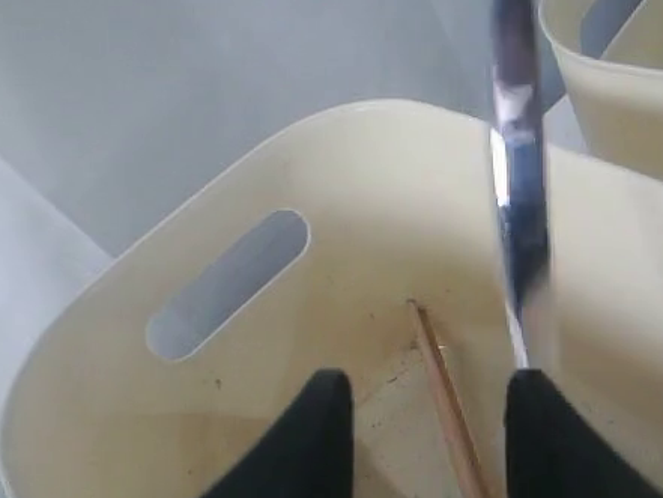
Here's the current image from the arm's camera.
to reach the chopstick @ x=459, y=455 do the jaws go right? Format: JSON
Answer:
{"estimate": true}
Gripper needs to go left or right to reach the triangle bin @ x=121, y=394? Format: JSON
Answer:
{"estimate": "left"}
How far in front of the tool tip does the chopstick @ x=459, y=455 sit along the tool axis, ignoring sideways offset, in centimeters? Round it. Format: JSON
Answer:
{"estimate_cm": 18}
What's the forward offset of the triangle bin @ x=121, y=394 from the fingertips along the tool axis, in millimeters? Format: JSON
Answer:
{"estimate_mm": 128}
